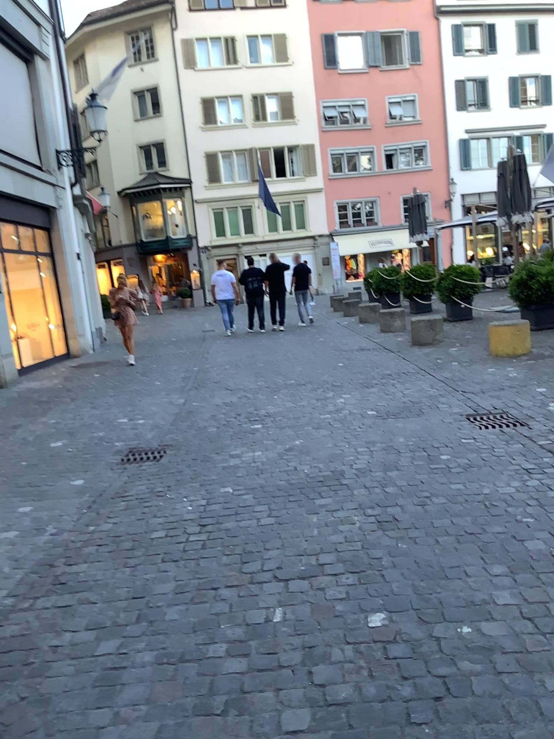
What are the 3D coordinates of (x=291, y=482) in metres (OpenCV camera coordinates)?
(0.10, 0.78, 3.96)

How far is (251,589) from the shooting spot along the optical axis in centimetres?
260

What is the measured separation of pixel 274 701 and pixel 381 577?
0.81 meters

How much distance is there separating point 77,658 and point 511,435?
11.1ft

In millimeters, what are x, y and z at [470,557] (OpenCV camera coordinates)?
(845, 850, 2672)

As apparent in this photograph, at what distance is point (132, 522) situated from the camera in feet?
11.7

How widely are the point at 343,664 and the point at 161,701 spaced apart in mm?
597

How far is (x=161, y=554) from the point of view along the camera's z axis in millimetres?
3074

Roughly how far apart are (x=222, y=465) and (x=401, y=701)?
9.30ft

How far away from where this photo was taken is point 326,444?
472cm

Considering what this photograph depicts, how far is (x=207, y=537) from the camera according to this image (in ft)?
10.6

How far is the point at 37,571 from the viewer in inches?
121

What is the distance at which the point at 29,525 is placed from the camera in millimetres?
3705

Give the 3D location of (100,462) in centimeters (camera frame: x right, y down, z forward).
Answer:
(-140, 80, 491)

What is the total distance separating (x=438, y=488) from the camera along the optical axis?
3566mm

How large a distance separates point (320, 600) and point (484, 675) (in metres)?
0.71

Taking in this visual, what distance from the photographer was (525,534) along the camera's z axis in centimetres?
285
